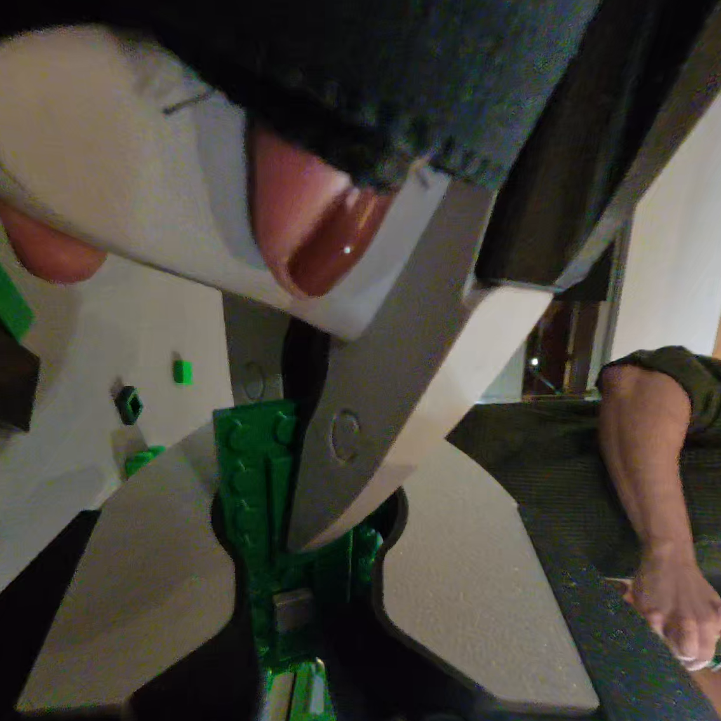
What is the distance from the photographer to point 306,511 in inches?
3.28

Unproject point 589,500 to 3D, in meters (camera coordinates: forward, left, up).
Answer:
(0.707, -0.311, -0.199)

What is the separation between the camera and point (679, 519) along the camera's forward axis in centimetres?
63.1

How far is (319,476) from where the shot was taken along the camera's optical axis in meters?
0.080

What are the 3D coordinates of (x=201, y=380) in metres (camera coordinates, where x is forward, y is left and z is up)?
(0.202, 0.064, -0.010)

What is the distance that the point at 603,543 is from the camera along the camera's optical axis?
2.265 ft

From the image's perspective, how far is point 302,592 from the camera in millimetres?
97

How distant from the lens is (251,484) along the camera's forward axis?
0.087 meters

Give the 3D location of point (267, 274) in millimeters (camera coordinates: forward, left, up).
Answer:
(57, 10, 8)

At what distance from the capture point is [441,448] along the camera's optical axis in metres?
0.110

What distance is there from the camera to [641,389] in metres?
0.708

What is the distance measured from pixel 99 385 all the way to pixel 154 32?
104mm

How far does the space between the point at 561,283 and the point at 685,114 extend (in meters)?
0.018

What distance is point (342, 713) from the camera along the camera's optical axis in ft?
0.295
